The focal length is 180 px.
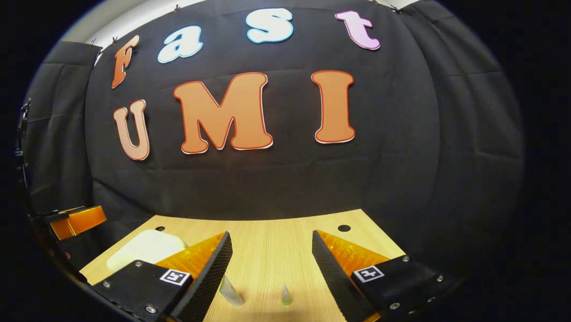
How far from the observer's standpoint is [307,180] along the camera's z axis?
678 mm

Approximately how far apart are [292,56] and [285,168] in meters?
0.470

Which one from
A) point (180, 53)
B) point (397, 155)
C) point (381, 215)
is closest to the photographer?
point (180, 53)

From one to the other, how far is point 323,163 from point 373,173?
0.809ft

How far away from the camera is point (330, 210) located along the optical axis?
0.744 m

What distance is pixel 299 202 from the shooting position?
0.716m

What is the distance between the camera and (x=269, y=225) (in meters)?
0.695

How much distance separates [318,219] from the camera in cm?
71.0

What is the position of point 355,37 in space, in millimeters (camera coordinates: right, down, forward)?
(303, -553, 487)

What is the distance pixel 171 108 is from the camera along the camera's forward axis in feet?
1.757

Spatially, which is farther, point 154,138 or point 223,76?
point 154,138

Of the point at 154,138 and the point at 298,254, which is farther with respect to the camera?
the point at 154,138

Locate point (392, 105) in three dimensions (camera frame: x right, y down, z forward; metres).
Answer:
(0.449, -0.253, 0.585)

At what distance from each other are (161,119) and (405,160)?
1083 millimetres

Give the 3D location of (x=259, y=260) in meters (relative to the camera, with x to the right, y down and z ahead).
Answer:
(-0.072, 0.364, 0.469)

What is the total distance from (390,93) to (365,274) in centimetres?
74.1

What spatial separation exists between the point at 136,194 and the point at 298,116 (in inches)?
36.79

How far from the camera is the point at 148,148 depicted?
0.584m

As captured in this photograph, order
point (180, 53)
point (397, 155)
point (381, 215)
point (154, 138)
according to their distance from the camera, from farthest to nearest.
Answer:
point (381, 215)
point (397, 155)
point (154, 138)
point (180, 53)

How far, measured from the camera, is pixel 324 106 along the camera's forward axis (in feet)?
1.890

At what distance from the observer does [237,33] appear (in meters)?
0.458

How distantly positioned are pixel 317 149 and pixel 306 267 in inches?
18.08
